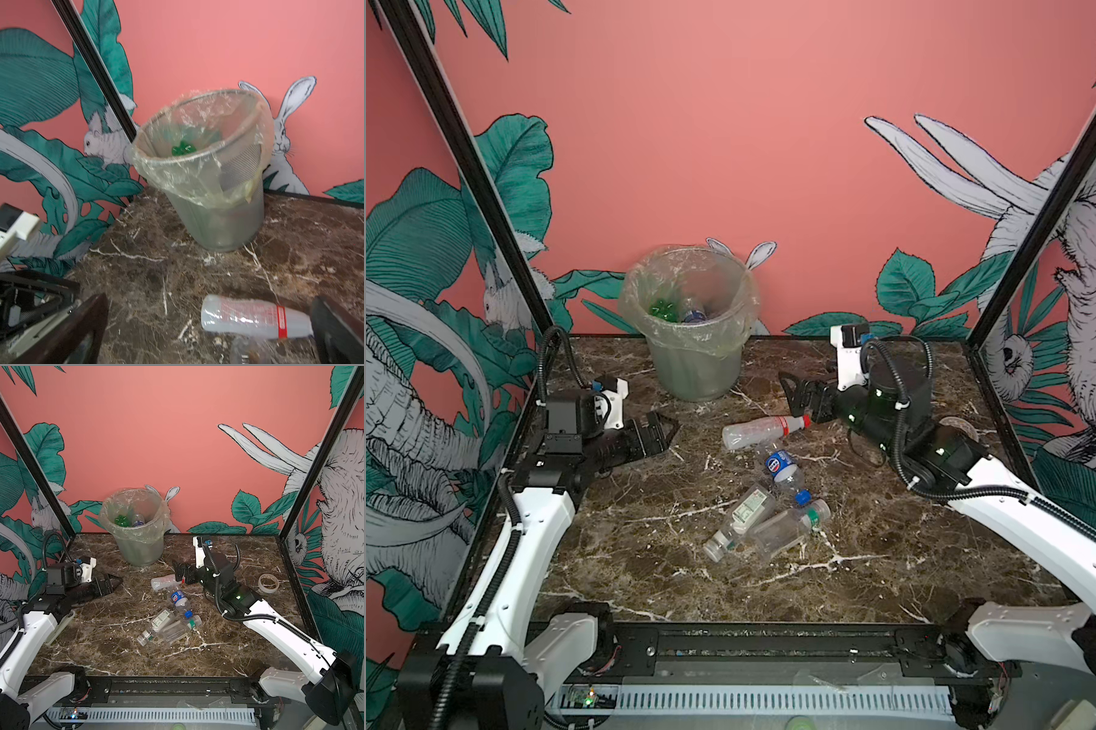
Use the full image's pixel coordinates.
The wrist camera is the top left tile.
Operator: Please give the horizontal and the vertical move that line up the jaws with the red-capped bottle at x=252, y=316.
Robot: right by 7.9 cm; down by 24.7 cm
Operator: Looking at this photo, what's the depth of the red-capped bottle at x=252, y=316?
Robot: 34.3 cm
